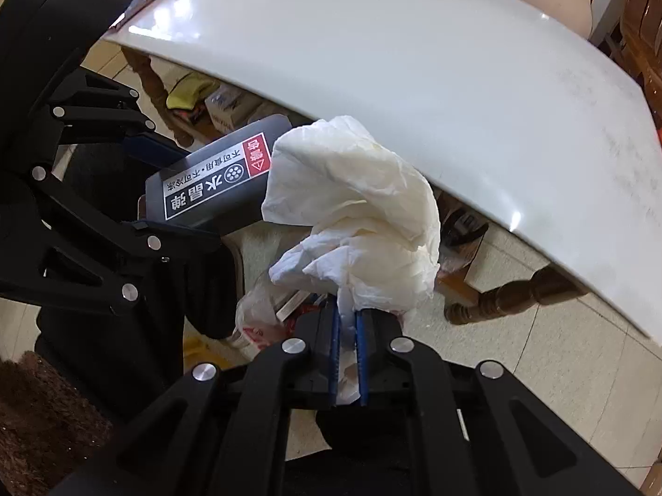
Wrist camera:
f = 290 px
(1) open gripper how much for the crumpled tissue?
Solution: Around 69 mm.
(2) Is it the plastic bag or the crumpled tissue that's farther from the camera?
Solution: The plastic bag.
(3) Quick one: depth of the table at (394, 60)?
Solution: Around 210 mm.
